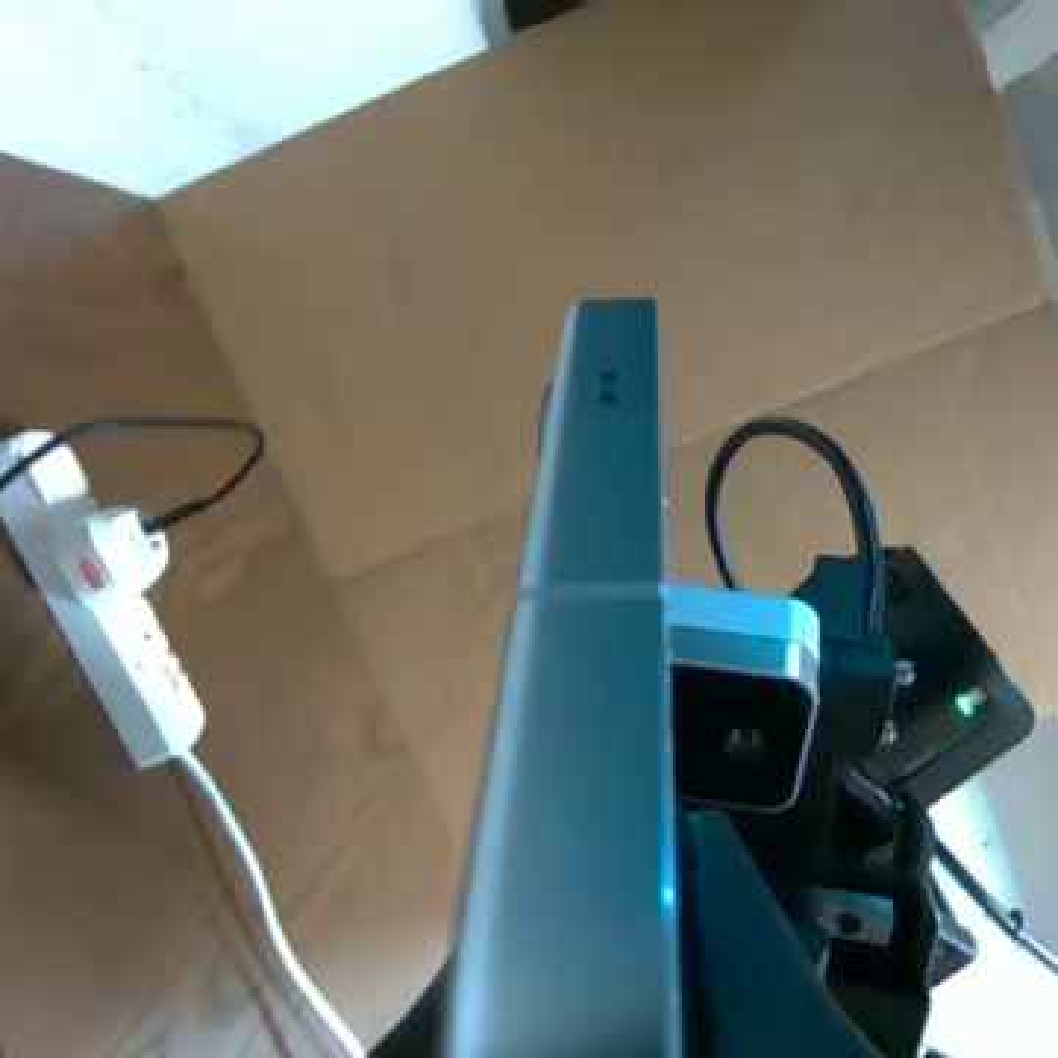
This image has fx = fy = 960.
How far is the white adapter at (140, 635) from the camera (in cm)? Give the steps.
Actual size ≈ 18.6 cm
Endpoints: (43, 459), (195, 734)
Apparent size = sqrt((195 - 43)^2 + (734 - 459)^2) = 314 px
Distance from the camera = focal length * actual size / apparent size = 960 * 18.6 / 314 = 56.9 cm
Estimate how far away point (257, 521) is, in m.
0.870
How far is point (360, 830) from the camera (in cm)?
84.0
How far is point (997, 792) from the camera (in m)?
3.686
